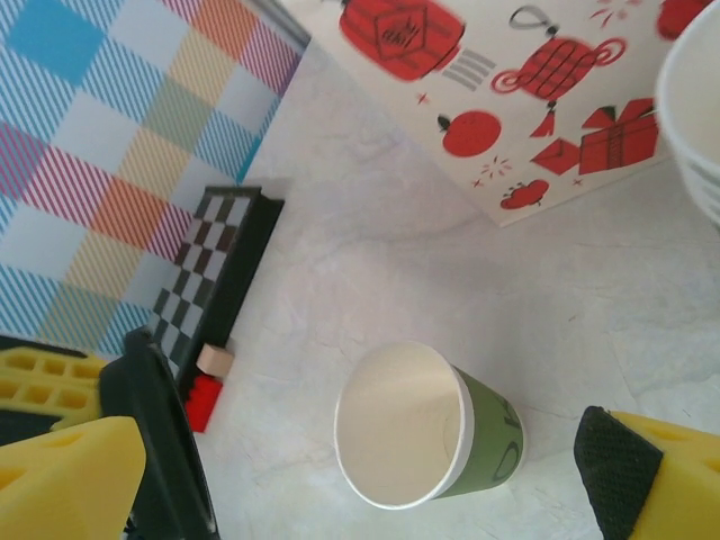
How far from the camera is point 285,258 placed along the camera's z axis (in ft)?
1.845

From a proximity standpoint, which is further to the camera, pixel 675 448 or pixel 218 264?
pixel 218 264

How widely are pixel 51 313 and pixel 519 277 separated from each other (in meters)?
0.645

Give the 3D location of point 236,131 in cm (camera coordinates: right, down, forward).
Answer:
(-20.4, -24.4, 76.4)

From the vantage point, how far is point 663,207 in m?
0.287

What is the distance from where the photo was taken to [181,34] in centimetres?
67.5

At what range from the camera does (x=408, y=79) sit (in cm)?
24.0

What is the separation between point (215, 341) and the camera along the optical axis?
574 mm

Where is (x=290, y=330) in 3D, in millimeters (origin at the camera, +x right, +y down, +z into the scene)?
(-73, 67, 503)

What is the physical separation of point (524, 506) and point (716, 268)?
185 millimetres

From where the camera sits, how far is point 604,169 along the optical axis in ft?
0.994

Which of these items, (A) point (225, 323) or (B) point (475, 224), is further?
(A) point (225, 323)

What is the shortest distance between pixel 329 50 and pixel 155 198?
56.4 cm

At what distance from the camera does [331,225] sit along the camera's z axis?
1.709ft

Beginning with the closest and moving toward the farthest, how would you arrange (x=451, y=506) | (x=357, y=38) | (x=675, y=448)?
(x=675, y=448) → (x=357, y=38) → (x=451, y=506)

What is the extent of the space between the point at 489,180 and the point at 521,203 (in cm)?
4.1

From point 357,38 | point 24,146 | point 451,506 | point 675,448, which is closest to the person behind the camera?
point 675,448

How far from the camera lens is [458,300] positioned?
0.367 m

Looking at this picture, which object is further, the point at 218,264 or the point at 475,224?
the point at 218,264

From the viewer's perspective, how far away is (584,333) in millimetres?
292

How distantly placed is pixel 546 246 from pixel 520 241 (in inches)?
0.87

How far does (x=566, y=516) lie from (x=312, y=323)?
0.966ft

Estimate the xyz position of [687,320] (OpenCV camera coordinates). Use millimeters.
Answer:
(195, 28, 256)
